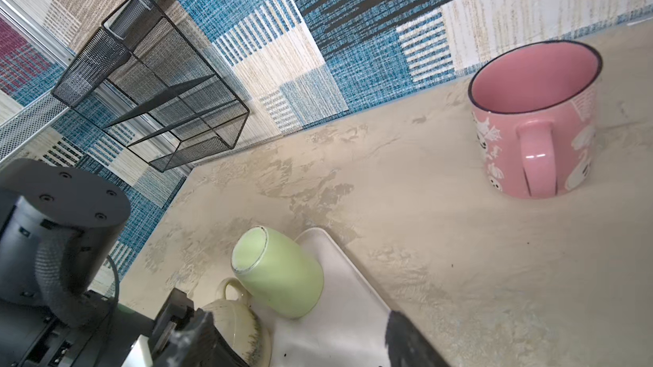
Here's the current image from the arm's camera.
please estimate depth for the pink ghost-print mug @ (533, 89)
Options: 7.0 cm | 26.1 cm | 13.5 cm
26.1 cm
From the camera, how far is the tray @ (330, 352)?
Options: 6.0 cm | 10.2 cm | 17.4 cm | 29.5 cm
29.5 cm
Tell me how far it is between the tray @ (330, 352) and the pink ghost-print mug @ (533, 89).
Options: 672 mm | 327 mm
327 mm
